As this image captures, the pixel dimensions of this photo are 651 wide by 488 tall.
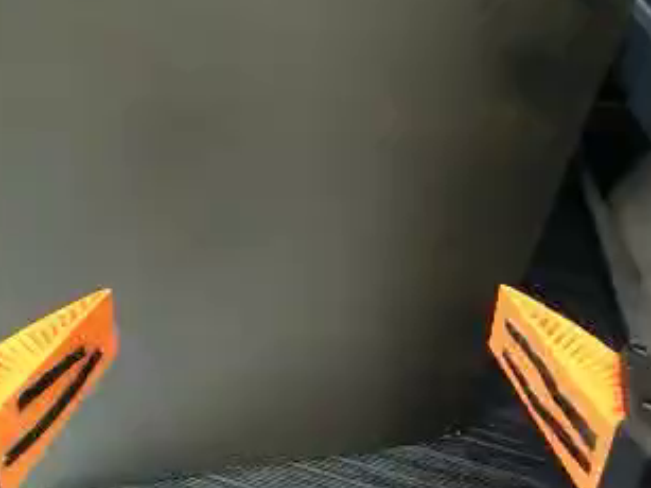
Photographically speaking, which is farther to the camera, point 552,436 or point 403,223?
point 403,223

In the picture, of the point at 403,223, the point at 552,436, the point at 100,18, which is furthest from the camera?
the point at 403,223

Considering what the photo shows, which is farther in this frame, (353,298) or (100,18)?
(353,298)

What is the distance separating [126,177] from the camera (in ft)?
1.786

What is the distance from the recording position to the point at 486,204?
0.690m

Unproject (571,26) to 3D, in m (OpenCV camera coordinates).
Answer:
(0.260, -0.231, 0.531)

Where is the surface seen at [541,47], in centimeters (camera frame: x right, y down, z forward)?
(23.3, -21.3, 54.2)

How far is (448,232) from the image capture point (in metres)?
0.712

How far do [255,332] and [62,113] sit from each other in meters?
0.422

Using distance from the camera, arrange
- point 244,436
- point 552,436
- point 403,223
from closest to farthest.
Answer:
point 552,436 → point 403,223 → point 244,436

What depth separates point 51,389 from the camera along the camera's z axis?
0.149 m

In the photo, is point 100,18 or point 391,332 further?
point 391,332

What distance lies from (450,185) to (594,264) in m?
1.120

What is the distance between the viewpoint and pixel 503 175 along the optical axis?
0.659 m

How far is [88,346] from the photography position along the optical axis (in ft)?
0.560

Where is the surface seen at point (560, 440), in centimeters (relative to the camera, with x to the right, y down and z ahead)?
(6.4, 5.3, 15.1)

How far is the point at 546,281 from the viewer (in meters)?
1.503

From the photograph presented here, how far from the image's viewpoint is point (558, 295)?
147.0 cm

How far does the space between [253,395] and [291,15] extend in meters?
0.641

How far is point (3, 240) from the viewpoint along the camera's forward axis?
56.9cm

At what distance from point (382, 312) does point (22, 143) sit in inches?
21.47

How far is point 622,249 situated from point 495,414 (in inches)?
27.00

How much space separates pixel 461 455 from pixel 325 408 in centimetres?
35.2
